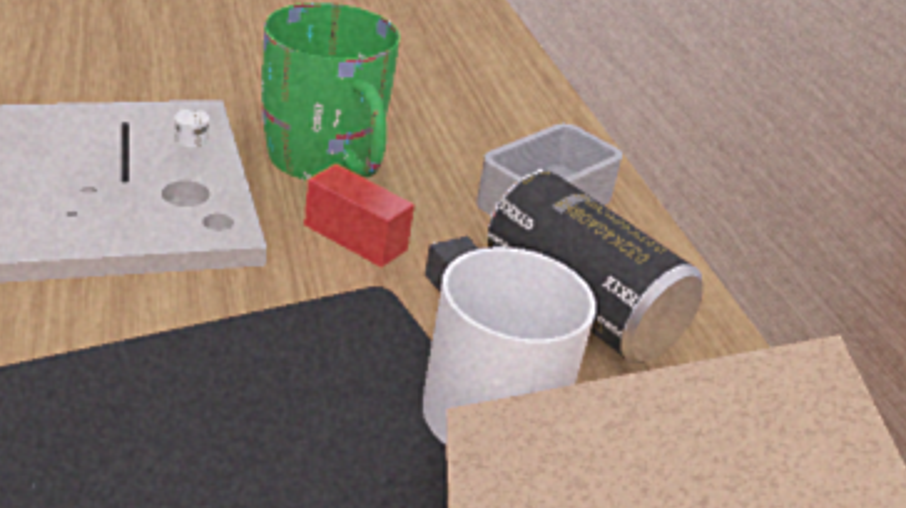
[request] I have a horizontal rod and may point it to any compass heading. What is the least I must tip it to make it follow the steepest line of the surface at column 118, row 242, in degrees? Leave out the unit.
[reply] 1
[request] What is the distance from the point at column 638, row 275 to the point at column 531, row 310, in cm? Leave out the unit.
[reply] 6.7
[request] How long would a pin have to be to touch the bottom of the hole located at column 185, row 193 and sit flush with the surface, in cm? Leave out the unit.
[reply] 1.3
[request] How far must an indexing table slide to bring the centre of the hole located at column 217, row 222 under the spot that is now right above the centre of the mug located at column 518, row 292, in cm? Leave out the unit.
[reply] 21.4
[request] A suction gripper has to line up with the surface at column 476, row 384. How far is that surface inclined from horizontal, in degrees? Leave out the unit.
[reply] 90
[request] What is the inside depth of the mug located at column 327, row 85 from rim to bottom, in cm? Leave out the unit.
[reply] 9.7
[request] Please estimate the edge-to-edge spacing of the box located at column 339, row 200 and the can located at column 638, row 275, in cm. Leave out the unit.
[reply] 4.8
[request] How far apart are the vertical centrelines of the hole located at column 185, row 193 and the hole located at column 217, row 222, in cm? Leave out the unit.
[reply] 3.8
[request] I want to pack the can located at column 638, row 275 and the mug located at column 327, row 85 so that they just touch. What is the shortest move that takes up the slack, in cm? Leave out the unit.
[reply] 8.2
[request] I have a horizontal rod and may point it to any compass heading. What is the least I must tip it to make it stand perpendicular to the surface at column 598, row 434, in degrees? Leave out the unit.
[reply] 67
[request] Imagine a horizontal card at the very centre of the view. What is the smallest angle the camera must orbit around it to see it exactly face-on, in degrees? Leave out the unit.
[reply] 56
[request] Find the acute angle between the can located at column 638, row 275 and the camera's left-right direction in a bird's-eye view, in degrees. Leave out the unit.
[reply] 50
